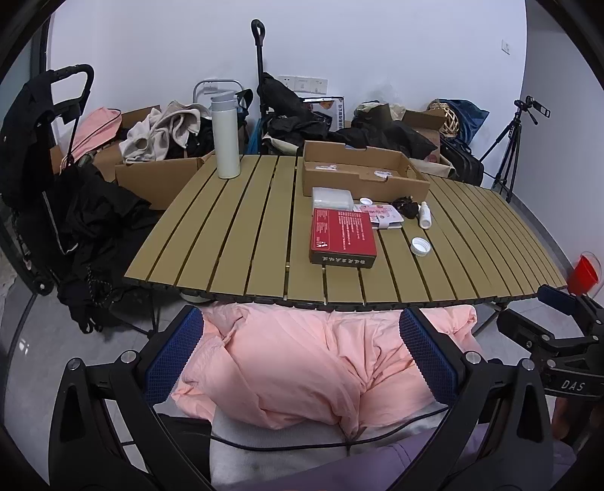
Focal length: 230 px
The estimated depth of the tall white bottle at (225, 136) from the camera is 503 millimetres.
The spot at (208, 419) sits 194 millimetres from the camera.
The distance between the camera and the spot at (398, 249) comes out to 412 millimetres.
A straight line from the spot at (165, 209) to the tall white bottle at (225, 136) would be 433 millimetres long.
